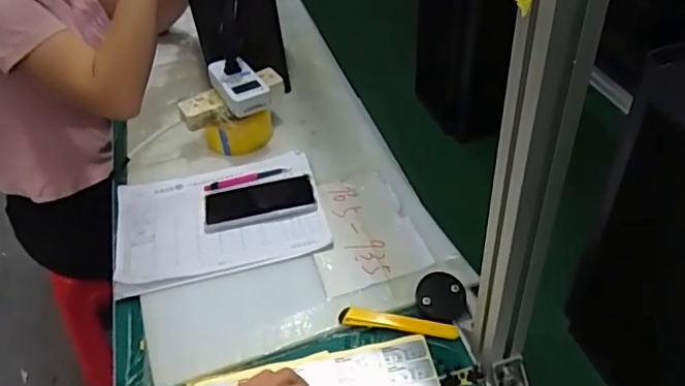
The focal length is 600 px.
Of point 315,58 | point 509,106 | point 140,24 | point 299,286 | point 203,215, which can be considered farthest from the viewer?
point 315,58

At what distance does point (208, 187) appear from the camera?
917 millimetres

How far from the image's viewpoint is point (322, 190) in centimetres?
89.4

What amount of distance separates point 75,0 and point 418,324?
2.874ft

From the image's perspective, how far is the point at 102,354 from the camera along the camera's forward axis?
1.331 meters

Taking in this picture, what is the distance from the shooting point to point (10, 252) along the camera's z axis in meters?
2.065

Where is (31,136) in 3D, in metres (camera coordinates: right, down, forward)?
(-0.537, -0.097, 1.028)

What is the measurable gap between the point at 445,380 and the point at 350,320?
5.03 inches

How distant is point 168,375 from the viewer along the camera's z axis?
26.86 inches

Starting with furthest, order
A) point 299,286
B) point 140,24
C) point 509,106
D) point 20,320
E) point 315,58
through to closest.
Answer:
point 20,320 > point 315,58 > point 140,24 > point 299,286 > point 509,106

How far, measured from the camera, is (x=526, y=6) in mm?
381

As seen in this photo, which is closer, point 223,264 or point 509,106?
point 509,106

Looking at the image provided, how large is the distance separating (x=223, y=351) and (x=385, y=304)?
201 millimetres

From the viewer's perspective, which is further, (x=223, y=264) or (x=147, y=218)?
(x=147, y=218)

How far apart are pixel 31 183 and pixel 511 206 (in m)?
0.868

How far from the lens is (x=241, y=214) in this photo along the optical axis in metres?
0.871

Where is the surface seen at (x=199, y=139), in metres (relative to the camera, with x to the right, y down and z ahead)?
(-0.241, -0.090, 1.003)

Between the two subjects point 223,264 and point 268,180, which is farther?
point 268,180

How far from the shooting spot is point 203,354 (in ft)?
2.304

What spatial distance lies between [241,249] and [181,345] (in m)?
0.154

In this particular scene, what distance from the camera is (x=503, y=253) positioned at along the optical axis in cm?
59.6

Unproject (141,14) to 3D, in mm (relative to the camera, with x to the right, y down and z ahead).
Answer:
(-334, -297, 992)

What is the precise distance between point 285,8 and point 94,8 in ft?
1.243
